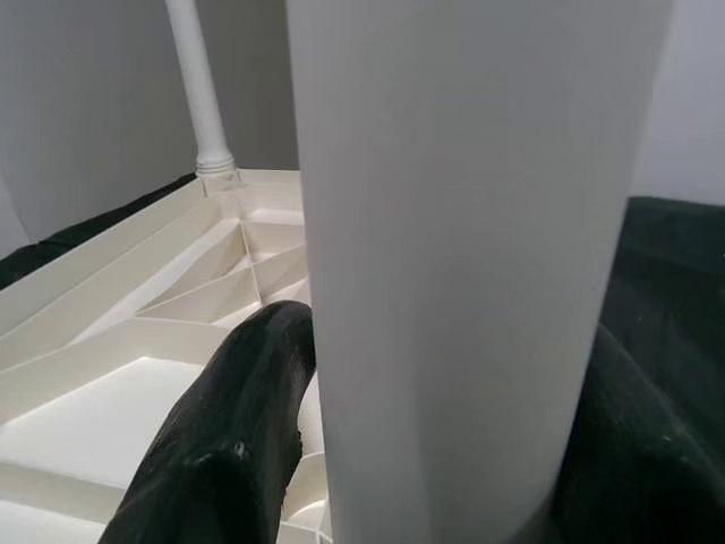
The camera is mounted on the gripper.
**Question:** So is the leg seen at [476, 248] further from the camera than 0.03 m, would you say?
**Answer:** Yes

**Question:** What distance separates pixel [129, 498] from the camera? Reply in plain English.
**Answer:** Close to 0.057 m.

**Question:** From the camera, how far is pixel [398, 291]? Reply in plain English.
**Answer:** The depth is 0.055 m.

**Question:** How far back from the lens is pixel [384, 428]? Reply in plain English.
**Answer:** I'd estimate 0.061 m.

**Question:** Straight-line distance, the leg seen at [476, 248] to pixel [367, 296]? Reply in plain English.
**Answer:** Around 0.014 m.

